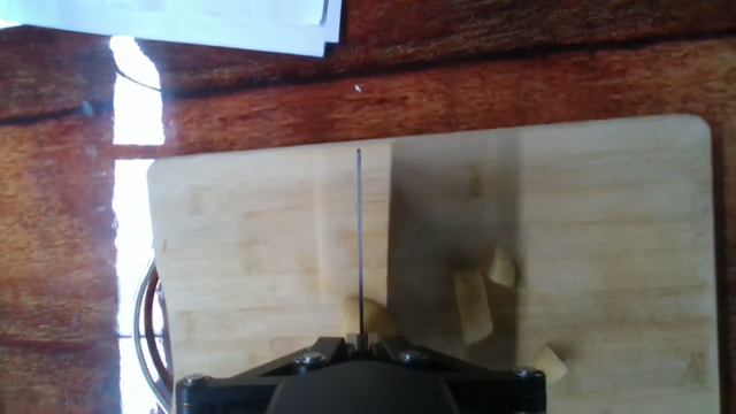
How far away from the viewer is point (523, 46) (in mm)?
315

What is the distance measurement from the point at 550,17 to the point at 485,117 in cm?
6.9

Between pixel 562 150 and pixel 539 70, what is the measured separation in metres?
0.05

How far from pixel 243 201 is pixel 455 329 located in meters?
0.15

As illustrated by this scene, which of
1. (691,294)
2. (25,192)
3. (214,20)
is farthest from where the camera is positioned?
(25,192)

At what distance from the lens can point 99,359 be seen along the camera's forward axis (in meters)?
0.36

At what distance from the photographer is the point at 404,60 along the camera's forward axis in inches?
12.73

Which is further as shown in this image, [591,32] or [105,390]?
[105,390]

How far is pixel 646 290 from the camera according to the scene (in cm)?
30.0

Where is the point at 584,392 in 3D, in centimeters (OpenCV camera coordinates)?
(12.6, 11.3, 30.9)

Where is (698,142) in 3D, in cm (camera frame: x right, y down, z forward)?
(18.2, -3.4, 29.1)

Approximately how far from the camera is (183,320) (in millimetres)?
335

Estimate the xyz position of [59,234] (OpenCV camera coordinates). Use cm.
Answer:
(-21.4, 2.2, 35.8)

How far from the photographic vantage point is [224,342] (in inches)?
13.11

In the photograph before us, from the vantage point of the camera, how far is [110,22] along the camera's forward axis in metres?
0.34

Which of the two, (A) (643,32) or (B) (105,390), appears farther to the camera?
(B) (105,390)

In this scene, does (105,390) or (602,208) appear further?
(105,390)

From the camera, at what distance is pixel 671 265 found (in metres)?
0.30

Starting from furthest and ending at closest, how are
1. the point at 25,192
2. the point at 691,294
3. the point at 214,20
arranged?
the point at 25,192
the point at 214,20
the point at 691,294

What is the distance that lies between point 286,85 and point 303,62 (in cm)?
1.8

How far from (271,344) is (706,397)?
260 millimetres

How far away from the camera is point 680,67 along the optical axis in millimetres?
306

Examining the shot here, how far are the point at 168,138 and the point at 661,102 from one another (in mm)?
308
